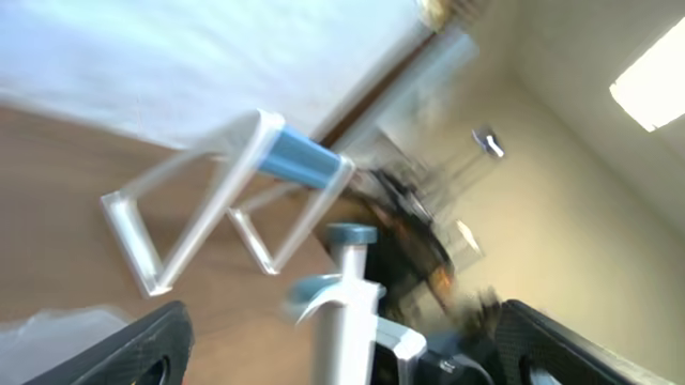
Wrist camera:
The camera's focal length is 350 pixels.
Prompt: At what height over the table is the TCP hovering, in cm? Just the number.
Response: 33.0

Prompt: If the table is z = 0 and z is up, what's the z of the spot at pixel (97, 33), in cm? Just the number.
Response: 14.7

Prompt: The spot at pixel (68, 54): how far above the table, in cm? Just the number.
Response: 9.8

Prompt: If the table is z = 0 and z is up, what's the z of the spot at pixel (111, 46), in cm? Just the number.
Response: 13.8

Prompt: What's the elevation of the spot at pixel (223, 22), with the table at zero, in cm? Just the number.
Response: 27.5

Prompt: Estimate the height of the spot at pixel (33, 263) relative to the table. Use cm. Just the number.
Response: 0.0

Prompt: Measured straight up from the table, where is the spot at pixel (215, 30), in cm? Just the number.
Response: 25.5

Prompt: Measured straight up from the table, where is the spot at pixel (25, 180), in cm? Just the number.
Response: 0.0

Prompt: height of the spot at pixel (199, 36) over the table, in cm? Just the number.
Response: 23.0

